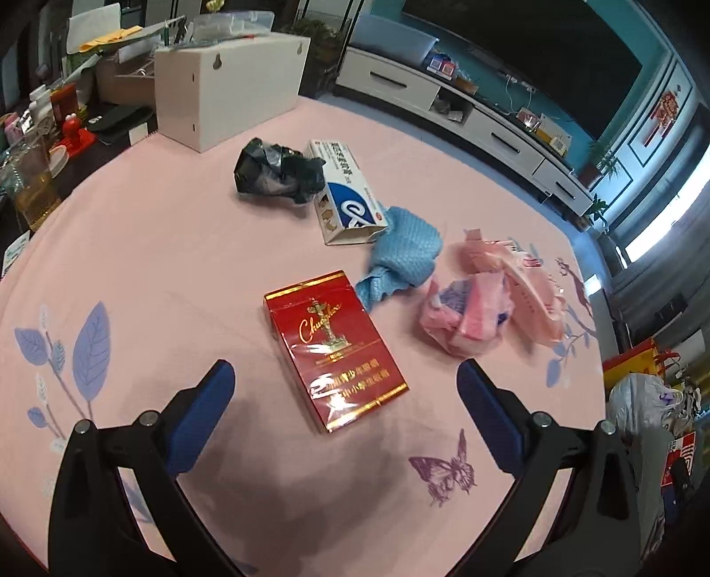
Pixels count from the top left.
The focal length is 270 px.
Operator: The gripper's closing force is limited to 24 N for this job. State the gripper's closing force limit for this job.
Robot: The closing force limit is 24 N.
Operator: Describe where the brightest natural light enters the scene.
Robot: From the right side
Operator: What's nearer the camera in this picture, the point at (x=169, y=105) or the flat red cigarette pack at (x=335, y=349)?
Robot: the flat red cigarette pack at (x=335, y=349)
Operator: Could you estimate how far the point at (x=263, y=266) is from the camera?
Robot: about 0.194 m
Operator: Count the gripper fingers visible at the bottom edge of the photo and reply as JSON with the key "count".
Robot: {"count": 2}
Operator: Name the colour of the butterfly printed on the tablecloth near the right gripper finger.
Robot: Purple
